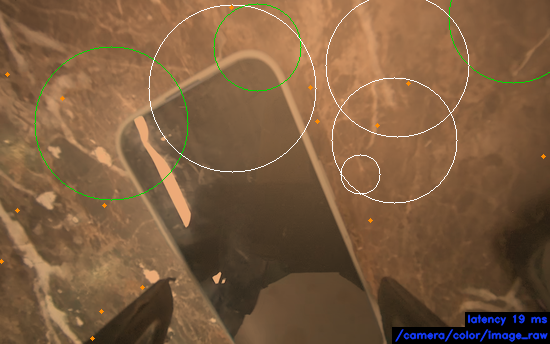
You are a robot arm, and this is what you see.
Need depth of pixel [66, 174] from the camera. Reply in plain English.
From the viewpoint of this photo, pixel [66, 174] is 0.102 metres away.
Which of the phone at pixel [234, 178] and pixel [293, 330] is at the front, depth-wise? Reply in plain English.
Checking the phone at pixel [234, 178] against pixel [293, 330], the one with less depth is the phone at pixel [234, 178].
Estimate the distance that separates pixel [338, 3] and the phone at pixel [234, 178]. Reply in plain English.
The 3D distance between pixel [338, 3] and the phone at pixel [234, 178] comes to 0.078 metres.
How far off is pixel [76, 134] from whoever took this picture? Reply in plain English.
Measured from the camera, pixel [76, 134] is 0.097 metres away.
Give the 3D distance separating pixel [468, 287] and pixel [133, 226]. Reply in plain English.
In the real scene, pixel [468, 287] and pixel [133, 226] are separated by 0.176 metres, point to point.
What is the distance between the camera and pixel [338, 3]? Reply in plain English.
The distance between the camera and pixel [338, 3] comes out to 0.081 metres.
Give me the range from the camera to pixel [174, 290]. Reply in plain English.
The camera sees pixel [174, 290] at a depth of 0.116 metres.
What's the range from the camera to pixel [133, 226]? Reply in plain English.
Relative to the camera, pixel [133, 226] sits at a depth of 0.107 metres.
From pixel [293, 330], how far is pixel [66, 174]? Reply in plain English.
As the crow flies, pixel [293, 330] to pixel [66, 174] is 0.140 metres.
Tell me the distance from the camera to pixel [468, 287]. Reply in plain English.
The distance between the camera and pixel [468, 287] comes out to 0.111 metres.
